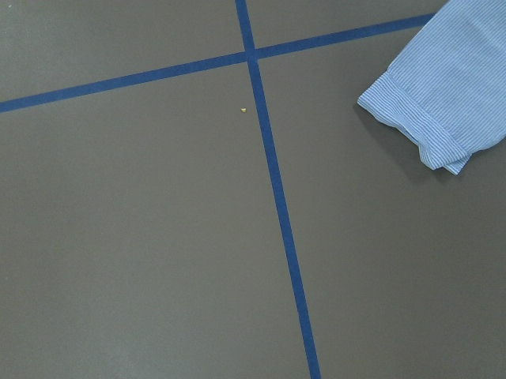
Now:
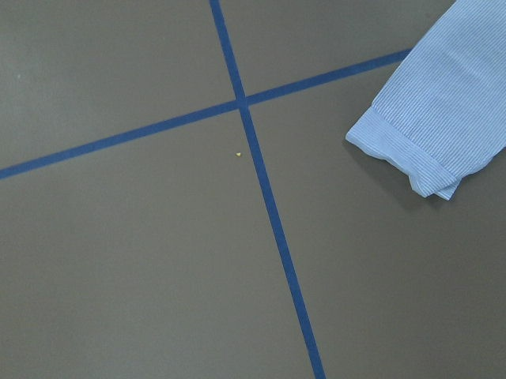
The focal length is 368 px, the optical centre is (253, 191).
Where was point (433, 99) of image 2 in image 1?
[452, 68]
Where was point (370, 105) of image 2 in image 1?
[386, 69]
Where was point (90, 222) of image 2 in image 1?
[81, 169]
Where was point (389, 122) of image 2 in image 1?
[404, 89]
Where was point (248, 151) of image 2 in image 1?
[254, 108]
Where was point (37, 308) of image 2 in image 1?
[20, 255]
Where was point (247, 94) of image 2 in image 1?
[257, 46]
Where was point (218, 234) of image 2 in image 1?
[216, 192]
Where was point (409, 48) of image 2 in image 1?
[432, 12]
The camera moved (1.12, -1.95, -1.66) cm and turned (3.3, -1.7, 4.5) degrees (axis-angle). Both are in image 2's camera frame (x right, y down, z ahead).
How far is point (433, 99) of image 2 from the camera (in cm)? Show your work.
Match in image 1: (452, 68)
Lens distortion: small
With the camera's turn undone = (452, 68) rotated by (-3.3, 1.7, -4.5) degrees = (453, 74)
Parallax in y = 74 - 99 = -25 px
Pixels from centre = 74 - 191 = -117 px
Depth = (focal length * move down - pixels from centre * move ahead) / parallax = (368 * (-1.95) - (-117) * (-1.66)) / (-25) = (-717.6 - 194.22) / (-25) = -911.82 / (-25) = 36.5 cm
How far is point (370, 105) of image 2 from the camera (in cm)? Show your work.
Match in image 1: (386, 69)
Lens distortion: small
With the camera's turn undone = (386, 69) rotated by (-3.3, 1.7, -4.5) degrees = (387, 81)
Parallax in y = 81 - 105 = -24 px
Pixels from centre = 81 - 191 = -110 px
Depth = (focal length * move down - pixels from centre * move ahead) / parallax = (368 * (-1.95) - (-110) * (-1.66)) / (-24) = (-717.6 - 182.6) / (-24) = -900.2 / (-24) = 37.5 cm
